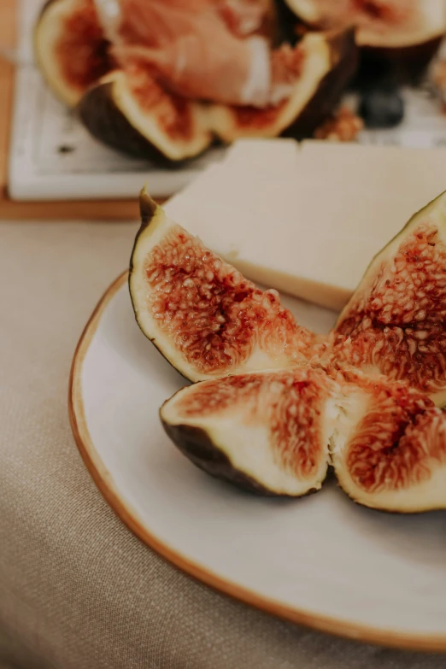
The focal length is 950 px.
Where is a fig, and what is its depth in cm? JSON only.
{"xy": [206, 307], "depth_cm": 19.9}
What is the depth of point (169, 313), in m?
0.196
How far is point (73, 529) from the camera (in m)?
0.188
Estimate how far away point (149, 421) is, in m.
0.184
